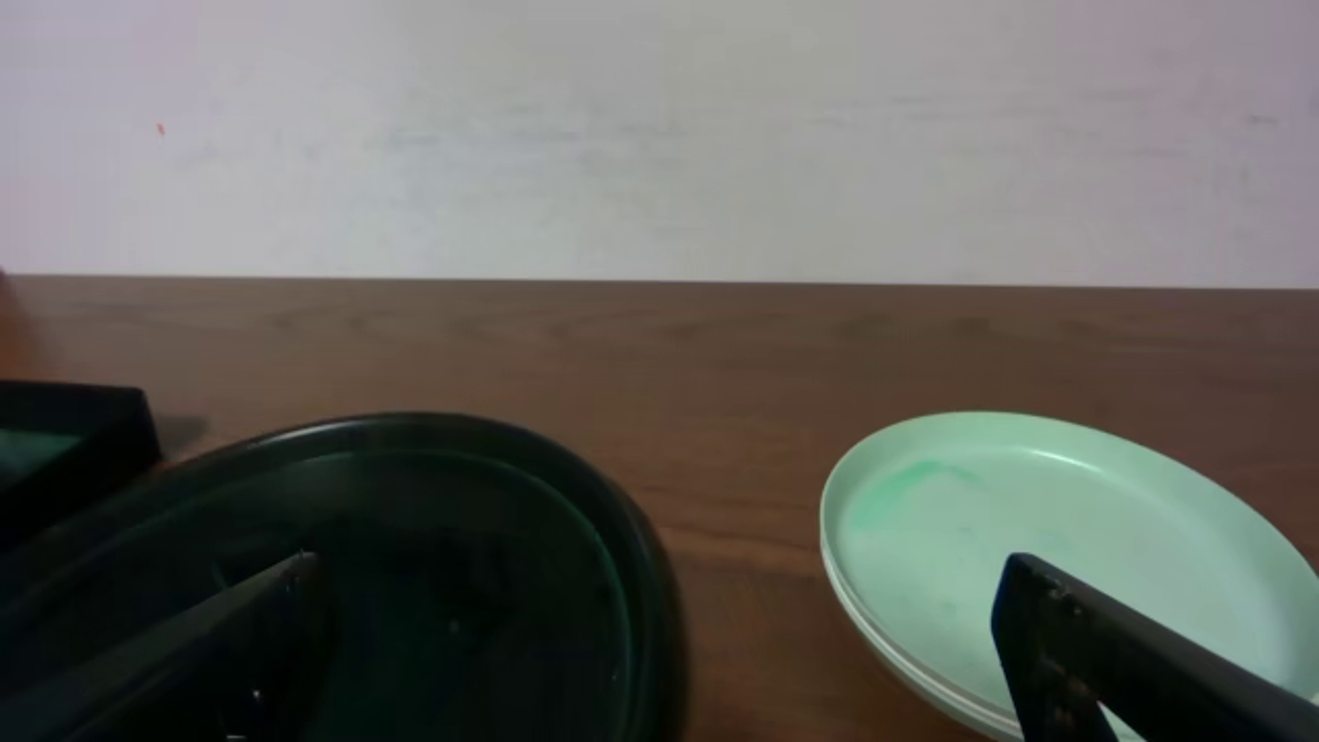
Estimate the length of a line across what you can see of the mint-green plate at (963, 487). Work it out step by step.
Real size: about 18.8 cm
Edges: (839, 596), (1280, 534)
Apparent size = sqrt((1280 - 839)^2 + (596 - 534)^2) = 445 px
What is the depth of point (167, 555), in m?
0.358
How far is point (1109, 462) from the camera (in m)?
0.333
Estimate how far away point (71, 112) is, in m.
0.706
